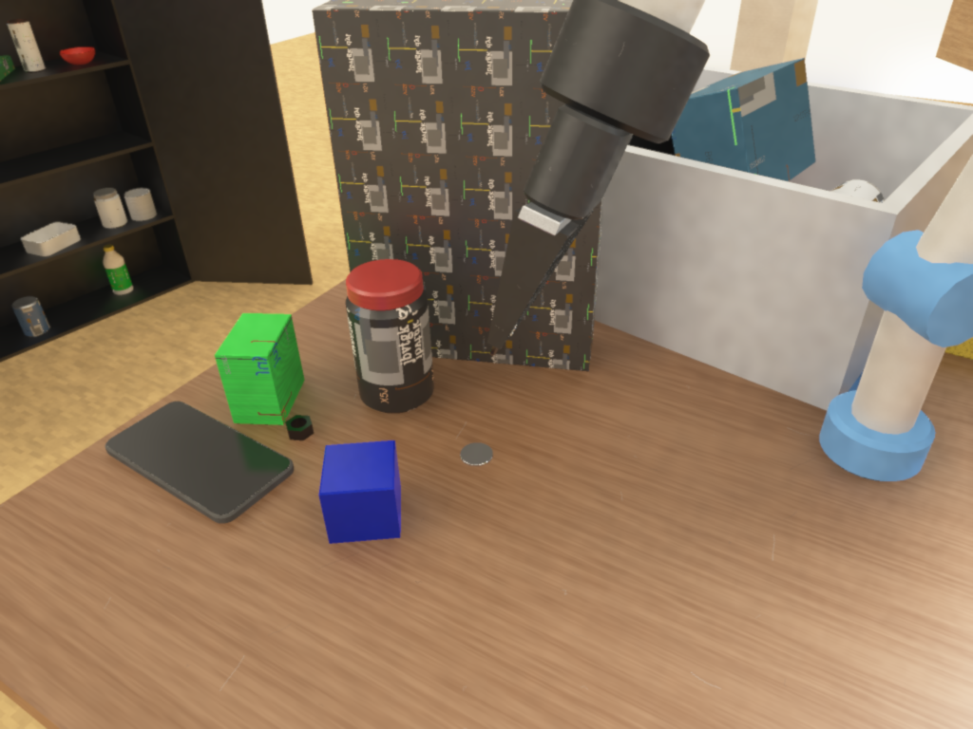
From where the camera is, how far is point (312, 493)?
1.707 ft

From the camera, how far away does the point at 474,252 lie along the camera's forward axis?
0.588 meters

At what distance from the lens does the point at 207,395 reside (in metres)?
0.618

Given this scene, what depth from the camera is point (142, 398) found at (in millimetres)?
2064

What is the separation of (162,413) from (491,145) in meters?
0.337

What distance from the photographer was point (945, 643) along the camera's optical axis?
0.412 metres

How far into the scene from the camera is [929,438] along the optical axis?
0.505 m

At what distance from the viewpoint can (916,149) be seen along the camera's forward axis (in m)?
0.712

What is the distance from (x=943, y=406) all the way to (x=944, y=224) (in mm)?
212

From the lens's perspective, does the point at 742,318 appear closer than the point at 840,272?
No

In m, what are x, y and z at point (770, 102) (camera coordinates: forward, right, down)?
(0.624, 0.244, -0.226)

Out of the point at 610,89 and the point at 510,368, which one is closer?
the point at 610,89

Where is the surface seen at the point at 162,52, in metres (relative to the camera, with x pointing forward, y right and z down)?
(2.168, -0.967, -0.933)

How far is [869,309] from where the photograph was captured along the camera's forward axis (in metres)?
0.540

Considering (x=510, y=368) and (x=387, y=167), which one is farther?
(x=510, y=368)

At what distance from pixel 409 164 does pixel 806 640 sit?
41.9 centimetres

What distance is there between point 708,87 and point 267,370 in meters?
0.456
